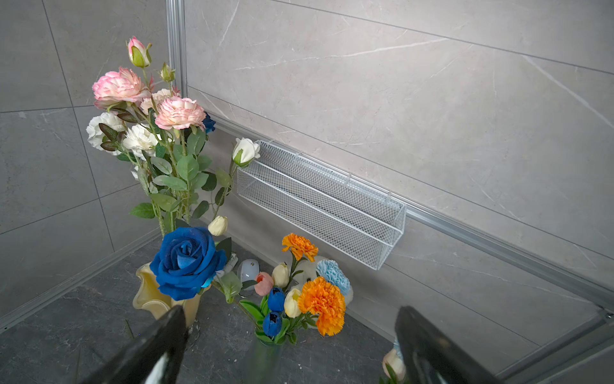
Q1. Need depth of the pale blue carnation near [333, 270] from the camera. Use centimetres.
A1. 39.1 cm.

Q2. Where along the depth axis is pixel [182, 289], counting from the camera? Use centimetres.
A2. 21.0 cm.

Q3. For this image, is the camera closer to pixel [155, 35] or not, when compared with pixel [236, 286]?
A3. No.

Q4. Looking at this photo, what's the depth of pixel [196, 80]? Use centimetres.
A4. 69.8 cm.

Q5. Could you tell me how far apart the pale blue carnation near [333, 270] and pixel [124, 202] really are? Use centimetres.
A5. 73.1 cm.

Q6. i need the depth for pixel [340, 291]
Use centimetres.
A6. 37.2 cm.

